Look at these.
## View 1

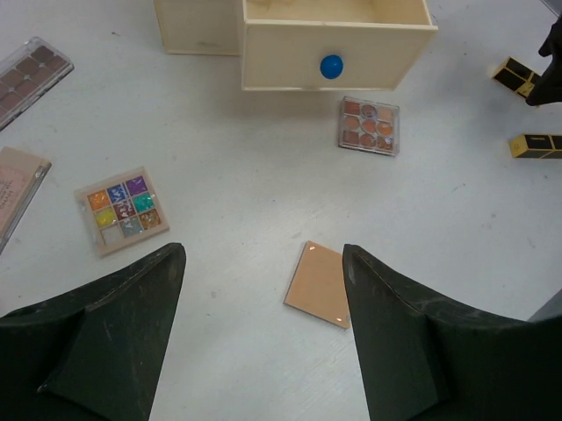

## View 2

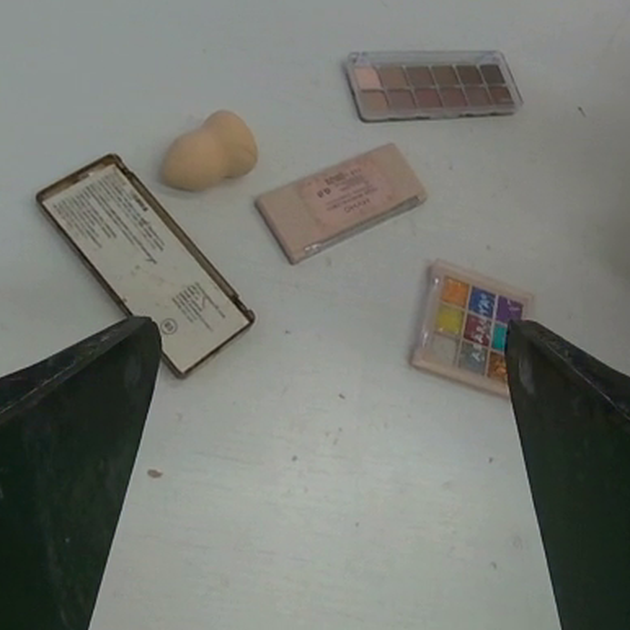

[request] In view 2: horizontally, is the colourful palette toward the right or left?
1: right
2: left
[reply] 1
